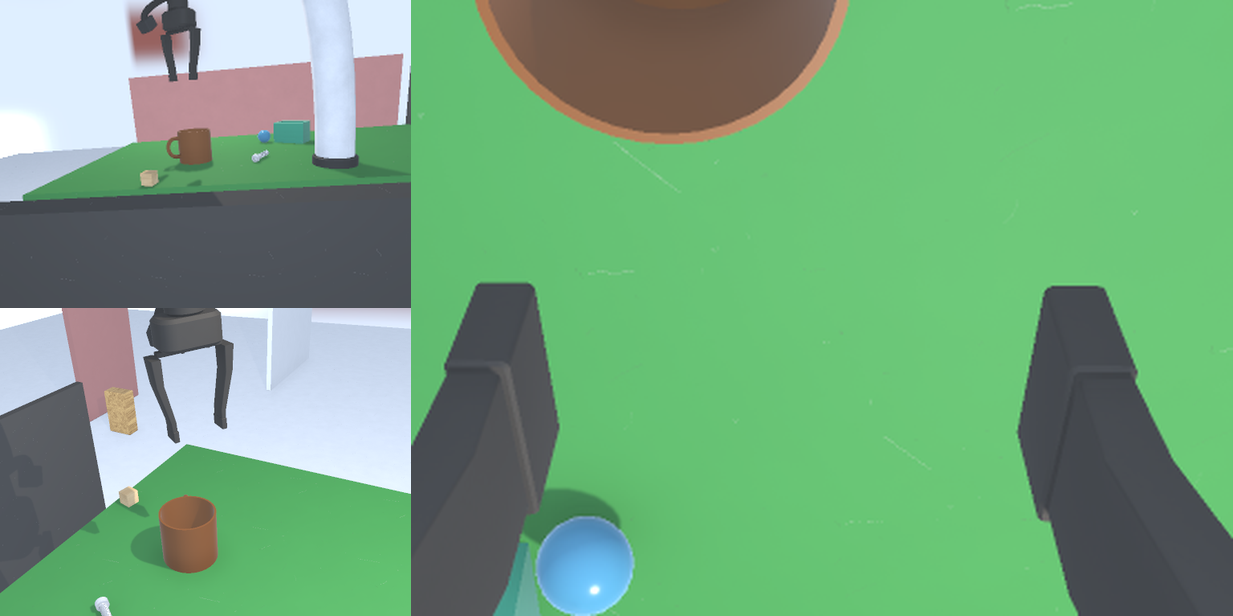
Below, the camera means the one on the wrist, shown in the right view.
**I want to know how far the ball at [584, 566] is from the camera.**
44.2 cm

**camera to the spot at [1225, 435] distance pls**
46.5 cm

**Which one is deeper in the image, the spot at [1066, 212] or the spot at [930, 0]?**
the spot at [1066, 212]

**In this picture, how far from the camera is the spot at [802, 114]?**
35.2 cm

**what depth is the spot at [988, 329] at**
41.8 cm

**Guess how far the spot at [1198, 384] is from the lens.**
44.4 cm

